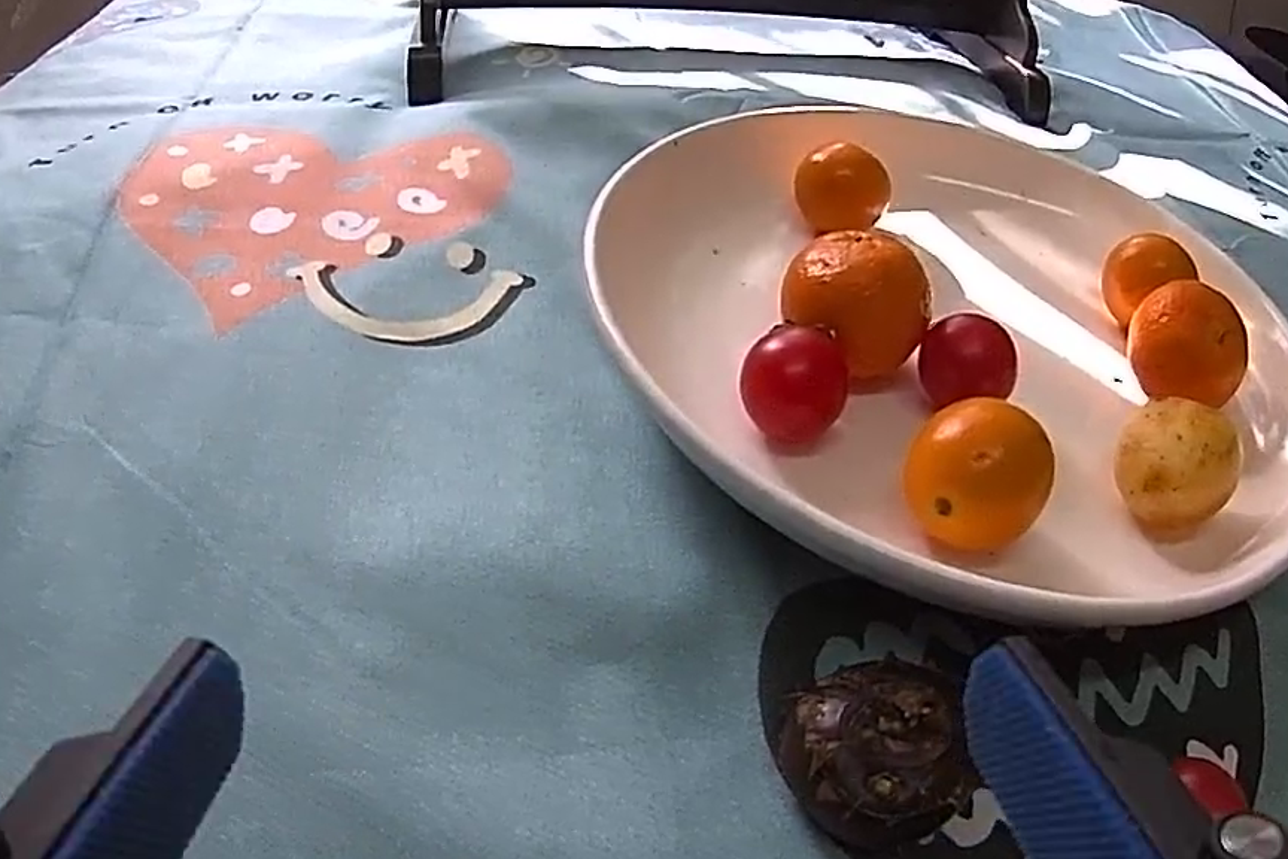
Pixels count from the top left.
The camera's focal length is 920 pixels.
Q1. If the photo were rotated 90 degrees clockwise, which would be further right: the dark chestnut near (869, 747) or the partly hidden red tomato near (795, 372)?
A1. the partly hidden red tomato

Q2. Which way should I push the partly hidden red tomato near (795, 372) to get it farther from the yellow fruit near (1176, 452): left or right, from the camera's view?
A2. left

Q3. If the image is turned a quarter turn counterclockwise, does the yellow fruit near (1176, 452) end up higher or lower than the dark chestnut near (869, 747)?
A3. higher

